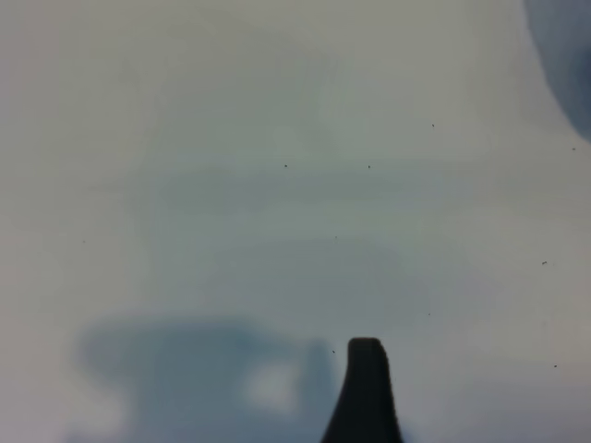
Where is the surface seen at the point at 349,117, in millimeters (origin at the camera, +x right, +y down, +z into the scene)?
(39, -74, 387)

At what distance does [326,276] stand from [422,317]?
7.0 centimetres

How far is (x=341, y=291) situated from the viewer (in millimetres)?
330

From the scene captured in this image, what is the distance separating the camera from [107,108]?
382 millimetres

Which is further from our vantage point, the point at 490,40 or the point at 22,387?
the point at 490,40

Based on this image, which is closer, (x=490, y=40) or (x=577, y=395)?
(x=577, y=395)

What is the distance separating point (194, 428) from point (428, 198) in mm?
225

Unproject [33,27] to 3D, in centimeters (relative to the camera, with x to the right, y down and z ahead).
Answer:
(-23.4, -16.0, 42.2)

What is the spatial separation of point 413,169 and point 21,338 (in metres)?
0.299

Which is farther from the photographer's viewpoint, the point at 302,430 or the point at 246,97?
the point at 246,97

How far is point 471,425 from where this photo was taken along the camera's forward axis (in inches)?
11.28

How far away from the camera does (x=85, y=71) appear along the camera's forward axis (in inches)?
15.70

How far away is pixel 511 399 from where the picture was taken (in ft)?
0.963

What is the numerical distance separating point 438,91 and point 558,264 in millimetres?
164

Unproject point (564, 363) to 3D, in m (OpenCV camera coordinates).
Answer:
(0.166, 0.097, 0.303)

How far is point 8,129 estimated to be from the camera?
0.376 metres

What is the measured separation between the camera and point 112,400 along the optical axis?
11.65 inches

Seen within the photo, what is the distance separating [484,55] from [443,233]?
0.569 feet

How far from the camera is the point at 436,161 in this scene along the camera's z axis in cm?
37.6

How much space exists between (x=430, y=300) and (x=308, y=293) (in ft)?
0.270

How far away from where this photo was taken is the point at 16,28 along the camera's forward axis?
42.1cm
